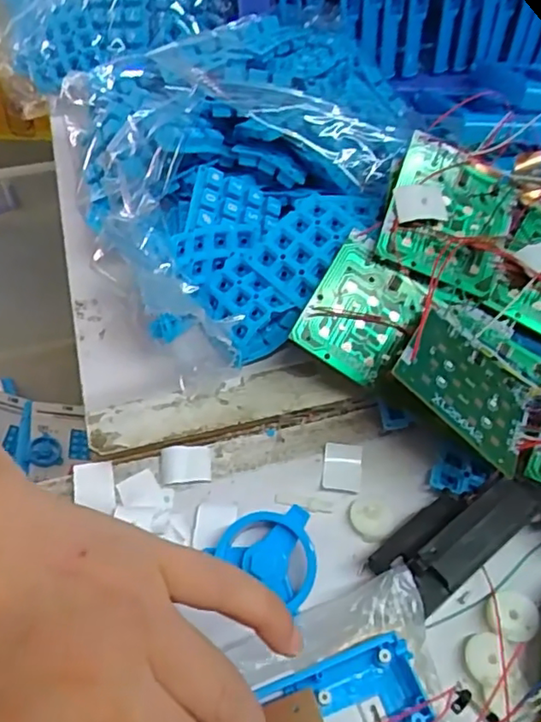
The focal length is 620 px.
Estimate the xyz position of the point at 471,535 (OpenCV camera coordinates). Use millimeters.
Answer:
(91, 79, 281)

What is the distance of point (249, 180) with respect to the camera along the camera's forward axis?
400 mm

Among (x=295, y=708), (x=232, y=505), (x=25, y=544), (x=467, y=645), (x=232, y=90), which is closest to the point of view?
(x=25, y=544)

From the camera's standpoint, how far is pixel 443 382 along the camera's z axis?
0.30m

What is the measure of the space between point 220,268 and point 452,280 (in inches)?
5.25

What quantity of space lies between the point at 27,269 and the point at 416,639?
1.21 metres

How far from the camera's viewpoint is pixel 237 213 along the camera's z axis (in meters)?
0.37

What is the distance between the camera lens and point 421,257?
13.40 inches

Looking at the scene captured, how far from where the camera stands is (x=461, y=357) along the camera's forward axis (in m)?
0.32

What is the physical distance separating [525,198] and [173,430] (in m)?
0.24

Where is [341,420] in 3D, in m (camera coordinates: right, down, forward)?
(0.041, 0.034, 0.357)

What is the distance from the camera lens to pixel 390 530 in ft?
1.03

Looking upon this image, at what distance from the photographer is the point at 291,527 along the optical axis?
0.978ft

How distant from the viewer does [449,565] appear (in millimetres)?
275

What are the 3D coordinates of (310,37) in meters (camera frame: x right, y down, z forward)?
(0.027, -0.220, 0.416)

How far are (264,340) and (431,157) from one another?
0.14m

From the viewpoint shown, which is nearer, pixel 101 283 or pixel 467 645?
pixel 467 645

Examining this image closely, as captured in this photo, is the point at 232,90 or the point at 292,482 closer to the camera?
the point at 292,482

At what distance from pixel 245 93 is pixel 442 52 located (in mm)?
232

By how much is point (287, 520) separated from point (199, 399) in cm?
8.8

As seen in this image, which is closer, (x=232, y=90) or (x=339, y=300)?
(x=339, y=300)

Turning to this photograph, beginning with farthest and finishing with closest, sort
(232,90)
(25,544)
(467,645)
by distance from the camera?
(232,90), (467,645), (25,544)

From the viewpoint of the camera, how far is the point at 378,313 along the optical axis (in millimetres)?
337
